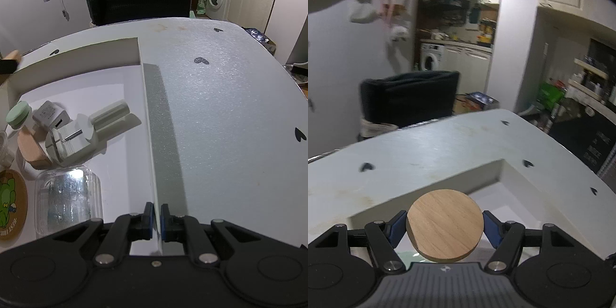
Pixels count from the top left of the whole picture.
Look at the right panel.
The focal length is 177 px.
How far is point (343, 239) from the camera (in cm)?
7.4
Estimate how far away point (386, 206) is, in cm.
21.7
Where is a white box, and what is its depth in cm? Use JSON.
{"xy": [513, 176], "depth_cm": 29.0}
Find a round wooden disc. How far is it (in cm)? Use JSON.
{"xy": [445, 225], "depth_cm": 12.5}
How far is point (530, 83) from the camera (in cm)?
142.8
